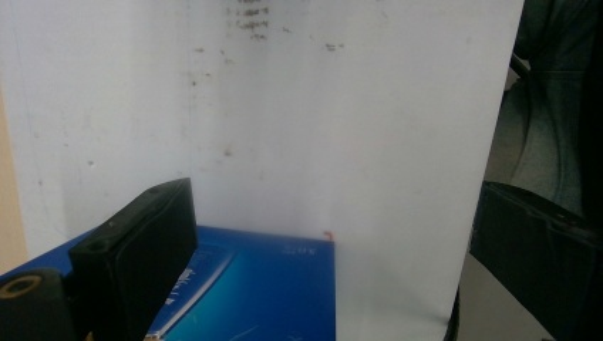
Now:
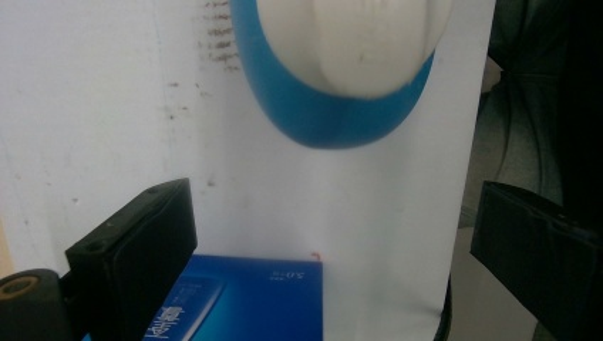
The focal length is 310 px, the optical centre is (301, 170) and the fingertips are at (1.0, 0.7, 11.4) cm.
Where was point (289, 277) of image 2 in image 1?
[301, 253]
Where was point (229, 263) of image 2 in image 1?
[240, 236]
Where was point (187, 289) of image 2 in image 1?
[197, 254]
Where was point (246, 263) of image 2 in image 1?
[257, 237]
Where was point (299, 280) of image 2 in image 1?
[311, 258]
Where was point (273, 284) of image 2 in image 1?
[284, 260]
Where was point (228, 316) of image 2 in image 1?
[236, 284]
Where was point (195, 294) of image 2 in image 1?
[205, 259]
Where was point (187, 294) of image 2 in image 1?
[197, 259]
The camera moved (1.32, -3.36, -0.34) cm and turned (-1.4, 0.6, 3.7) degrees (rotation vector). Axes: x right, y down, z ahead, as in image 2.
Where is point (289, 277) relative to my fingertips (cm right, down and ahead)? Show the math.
Match in image 1: (301, 253)
Lens distortion: small
Corrected for the turn = (301, 253) rotated by (1.4, -0.6, -3.7) degrees = (303, 245)
Disparity in y = 245 - 277 = -32 px
Pixels from centre = 245 - 170 = 75 px
Depth = (focal length * move down - pixels from centre * move ahead) / disparity = (310 * (-3.36) - 75 * (-0.34)) / (-32) = (-1041.6 - (-25.5)) / (-32) = -1016.1 / (-32) = 31.8 cm
Right of the camera = (x - centre x) * depth / focal length = (289 - 301) * 31.8 / 310 = -1.2 cm
Down from the camera = (y - centre y) * depth / focal length = (277 - 170) * 31.8 / 310 = 11.0 cm
From the fingertips = (right, down, depth) - fingertips = (-1.2, 11.0, 31.8) - (1.0, 0.7, 11.4) = (-2.2, 10.3, 20.4) cm
Between the fingers? no
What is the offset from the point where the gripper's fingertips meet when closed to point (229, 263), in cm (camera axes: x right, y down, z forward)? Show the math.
Match in image 1: (240, 236)
Lens distortion: small
Corrected for the turn = (240, 236) rotated by (1.4, -0.6, -3.7) degrees = (241, 232)
Disparity in y = 232 - 263 = -31 px
Pixels from centre = 232 - 170 = 62 px
Depth = (focal length * move down - pixels from centre * move ahead) / disparity = (310 * (-3.36) - 62 * (-0.34)) / (-31) = (-1041.6 - (-21.08)) / (-31) = -1020.52 / (-31) = 32.9 cm
Right of the camera = (x - centre x) * depth / focal length = (229 - 301) * 32.9 / 310 = -7.6 cm
Down from the camera = (y - centre y) * depth / focal length = (263 - 170) * 32.9 / 310 = 9.9 cm
From the fingertips = (right, down, depth) - fingertips = (-7.6, 9.9, 32.9) - (1.0, 0.7, 11.4) = (-8.6, 9.2, 21.5) cm
Between the fingers? no
